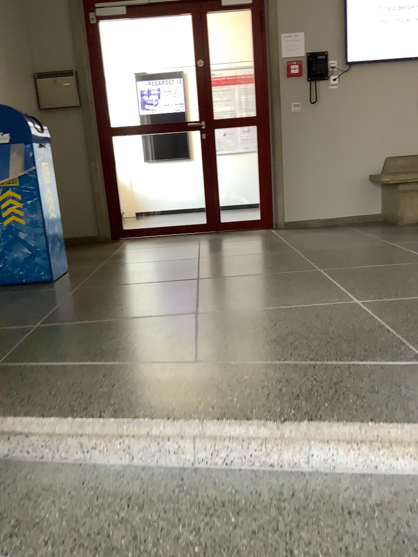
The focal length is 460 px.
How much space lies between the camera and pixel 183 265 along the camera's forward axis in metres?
3.21

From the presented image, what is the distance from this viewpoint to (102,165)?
4.57 metres

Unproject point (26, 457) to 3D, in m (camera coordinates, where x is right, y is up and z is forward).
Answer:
(-0.54, -0.55, 1.37)

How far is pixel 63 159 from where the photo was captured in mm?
4535

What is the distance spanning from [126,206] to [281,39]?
221 centimetres

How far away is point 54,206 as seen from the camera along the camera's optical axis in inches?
119

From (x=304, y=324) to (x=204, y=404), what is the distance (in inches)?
28.8

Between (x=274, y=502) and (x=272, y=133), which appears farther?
(x=272, y=133)

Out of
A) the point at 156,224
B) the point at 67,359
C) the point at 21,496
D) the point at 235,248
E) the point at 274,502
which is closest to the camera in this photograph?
the point at 274,502

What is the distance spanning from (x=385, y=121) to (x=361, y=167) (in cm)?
48

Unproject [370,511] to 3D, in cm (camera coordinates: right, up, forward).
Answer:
(38, -55, 107)

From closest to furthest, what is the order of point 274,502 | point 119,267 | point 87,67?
point 274,502
point 119,267
point 87,67

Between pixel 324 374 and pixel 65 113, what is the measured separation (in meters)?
3.93

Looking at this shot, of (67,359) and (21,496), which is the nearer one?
(21,496)

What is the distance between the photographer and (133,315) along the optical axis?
6.99 ft

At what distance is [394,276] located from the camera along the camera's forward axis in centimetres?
248

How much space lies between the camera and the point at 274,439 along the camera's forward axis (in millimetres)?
1240

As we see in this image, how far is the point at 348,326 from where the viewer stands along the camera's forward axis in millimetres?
1799

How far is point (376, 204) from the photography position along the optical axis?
4625 millimetres

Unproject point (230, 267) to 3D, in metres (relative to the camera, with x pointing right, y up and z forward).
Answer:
(0.15, 0.03, 3.01)

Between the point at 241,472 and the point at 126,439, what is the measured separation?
0.34 meters

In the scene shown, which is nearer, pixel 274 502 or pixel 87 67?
pixel 274 502

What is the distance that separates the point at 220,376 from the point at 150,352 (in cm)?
34
